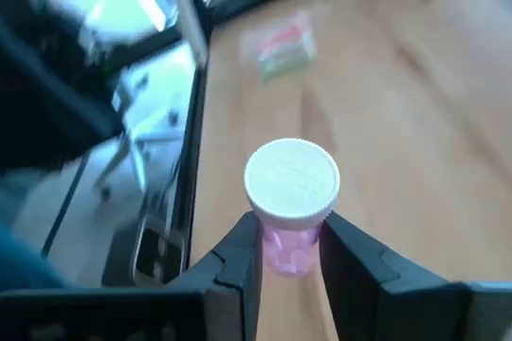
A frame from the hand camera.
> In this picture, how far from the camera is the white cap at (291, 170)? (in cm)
roughly 8.5 centimetres
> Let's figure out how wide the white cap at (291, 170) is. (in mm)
roughly 25 millimetres
